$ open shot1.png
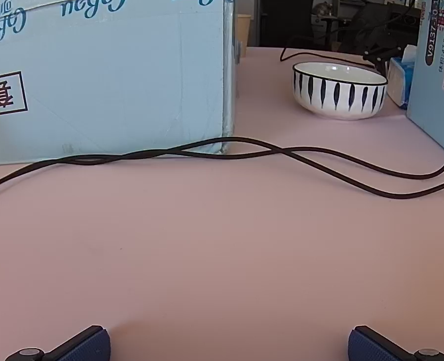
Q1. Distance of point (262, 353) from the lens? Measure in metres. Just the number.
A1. 0.141

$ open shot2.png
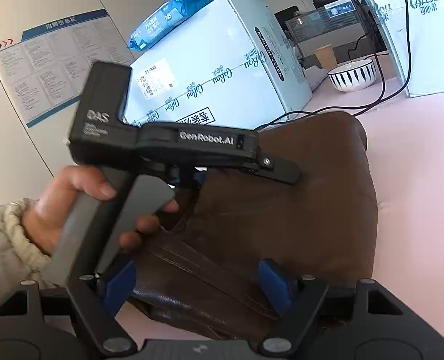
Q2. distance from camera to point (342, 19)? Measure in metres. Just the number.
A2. 1.841

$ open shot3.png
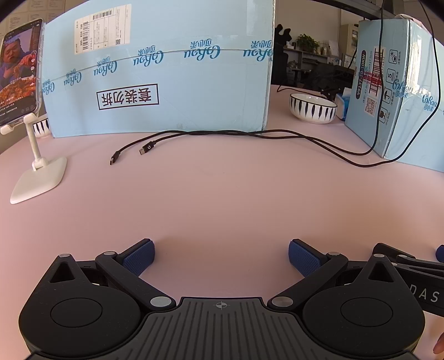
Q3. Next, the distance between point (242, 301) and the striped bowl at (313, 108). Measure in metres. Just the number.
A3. 0.419

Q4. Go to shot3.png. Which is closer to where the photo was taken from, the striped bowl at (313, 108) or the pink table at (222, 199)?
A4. pink table

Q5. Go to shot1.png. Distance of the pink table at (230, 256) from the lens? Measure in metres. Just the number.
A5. 0.197

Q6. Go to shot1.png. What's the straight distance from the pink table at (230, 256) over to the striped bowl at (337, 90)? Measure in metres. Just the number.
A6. 0.248

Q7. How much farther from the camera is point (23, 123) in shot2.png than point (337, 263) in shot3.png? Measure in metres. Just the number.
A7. 1.409

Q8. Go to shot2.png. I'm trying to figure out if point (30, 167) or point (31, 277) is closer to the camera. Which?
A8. point (31, 277)

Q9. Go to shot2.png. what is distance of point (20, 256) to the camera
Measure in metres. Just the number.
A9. 0.183

